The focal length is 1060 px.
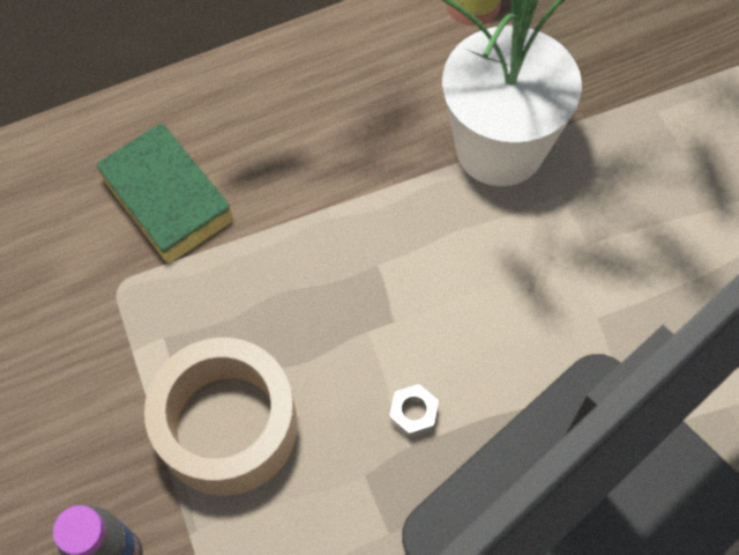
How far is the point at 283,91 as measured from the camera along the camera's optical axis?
92.7 centimetres

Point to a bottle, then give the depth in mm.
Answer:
(94, 533), 673 mm

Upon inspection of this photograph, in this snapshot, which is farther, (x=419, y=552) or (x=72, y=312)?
(x=72, y=312)

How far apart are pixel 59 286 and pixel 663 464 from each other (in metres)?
0.489

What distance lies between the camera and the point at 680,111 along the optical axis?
0.909 meters

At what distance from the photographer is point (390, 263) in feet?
2.803

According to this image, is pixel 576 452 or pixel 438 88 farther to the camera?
pixel 438 88

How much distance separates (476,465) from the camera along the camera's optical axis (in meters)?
0.774

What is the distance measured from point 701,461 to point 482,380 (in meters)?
0.170

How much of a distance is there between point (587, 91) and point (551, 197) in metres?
1.165

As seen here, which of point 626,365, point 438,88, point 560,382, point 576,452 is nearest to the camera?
point 576,452

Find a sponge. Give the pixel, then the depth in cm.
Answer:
[165, 192], 85.6 cm

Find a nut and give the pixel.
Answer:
[418,398]

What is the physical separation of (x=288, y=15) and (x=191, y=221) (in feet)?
1.477

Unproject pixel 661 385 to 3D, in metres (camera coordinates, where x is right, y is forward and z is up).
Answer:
(0.086, 0.311, -0.032)

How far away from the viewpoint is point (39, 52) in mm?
1094

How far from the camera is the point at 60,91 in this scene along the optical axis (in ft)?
3.805

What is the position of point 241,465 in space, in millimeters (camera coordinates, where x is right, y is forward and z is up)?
(-89, 739, -131)

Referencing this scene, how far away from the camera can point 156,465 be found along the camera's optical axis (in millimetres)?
791

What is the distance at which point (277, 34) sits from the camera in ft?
3.127
